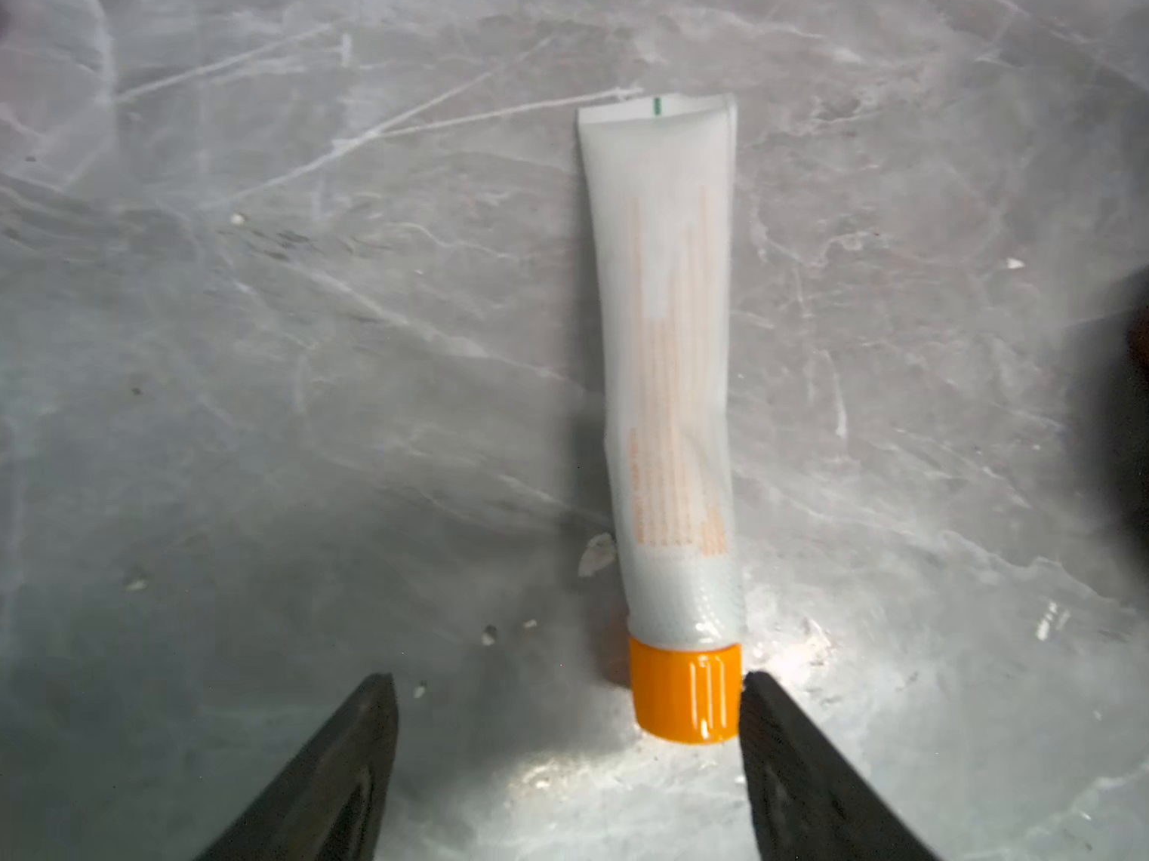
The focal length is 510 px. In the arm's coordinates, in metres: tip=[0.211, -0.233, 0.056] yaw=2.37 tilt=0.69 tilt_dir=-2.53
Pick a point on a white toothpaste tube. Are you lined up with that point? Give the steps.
White toothpaste tube: at (649, 208)
Spot straight below the gripper: (556, 640)
Offset right in the image ≈ 0.026 m
Offset up in the image ≈ 0.116 m
Image right, in the arm's axes = (cos(yaw), sin(yaw)) = (cos(2.37), sin(2.37)) = (-0.717, 0.697)
Image up, in the arm's axes = (-sin(yaw), cos(yaw)) = (-0.697, -0.717)
Move = offset right × image right + offset up × image up = 0.026 × (-0.717, 0.697) + 0.116 × (-0.697, -0.717) = (-0.099, -0.065) m
New position = tip + move = (0.211, -0.233) + (-0.099, -0.065) = (0.112, -0.298) m
Distance to move = √((-0.099)² + (-0.065)²) = 0.118 m
Lined up (within 0.02 m)? 0.118 ≥ 0.02, so no
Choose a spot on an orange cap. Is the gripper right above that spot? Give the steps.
Orange cap: at (685, 686)
Spot straight below the gripper: (556, 640)
Offset right in the image ≈ 0.028 m
Offset up in the image ≈ -0.006 m
Image right, in the arm's axes = (cos(yaw), sin(yaw)) = (cos(2.37), sin(2.37)) = (-0.717, 0.697)
Image up, in the arm's axes = (-sin(yaw), cos(yaw)) = (-0.697, -0.717)
Move = offset right × image right + offset up × image up = 0.028 × (-0.717, 0.697) + (-0.006) × (-0.697, -0.717) = (-0.016, 0.024) m
New position = tip + move = (0.211, -0.233) + (-0.016, 0.024) = (0.195, -0.209) m
Distance to move = √((-0.016)² + 0.024²) = 0.029 m
Lined up (within 0.02 m)? 0.029 ≥ 0.02, so no
